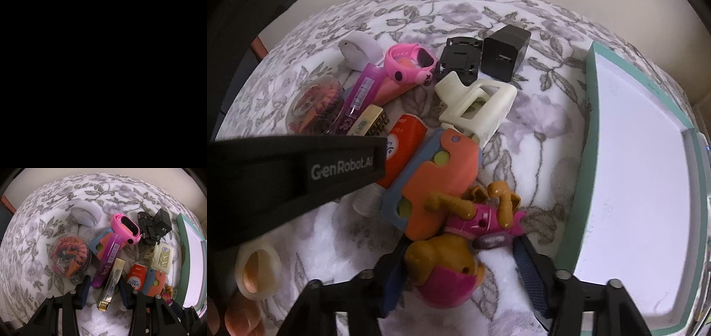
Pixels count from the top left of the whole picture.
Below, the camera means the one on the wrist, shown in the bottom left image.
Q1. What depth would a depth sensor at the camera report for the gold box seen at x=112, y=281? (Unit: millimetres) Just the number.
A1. 101

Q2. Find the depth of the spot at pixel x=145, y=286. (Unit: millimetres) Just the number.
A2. 101

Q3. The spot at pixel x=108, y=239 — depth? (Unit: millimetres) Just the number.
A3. 115

